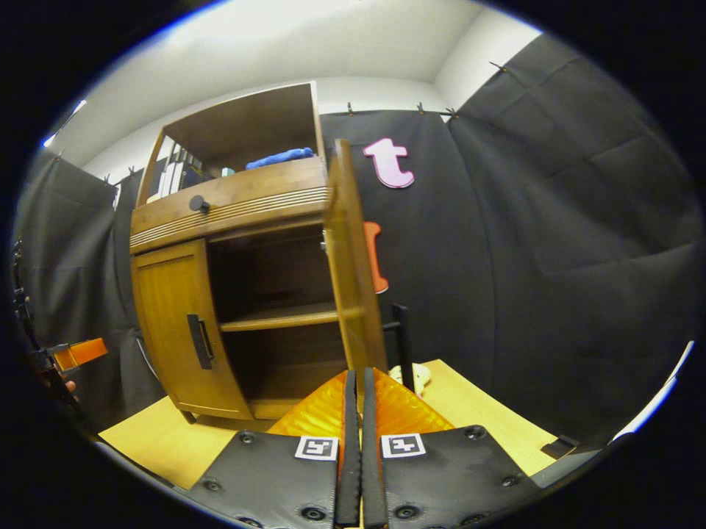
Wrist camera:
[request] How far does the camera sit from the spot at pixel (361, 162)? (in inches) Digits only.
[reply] 33.4
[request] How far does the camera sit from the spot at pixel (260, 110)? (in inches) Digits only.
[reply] 21.7
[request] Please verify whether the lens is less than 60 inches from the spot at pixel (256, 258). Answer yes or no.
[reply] yes
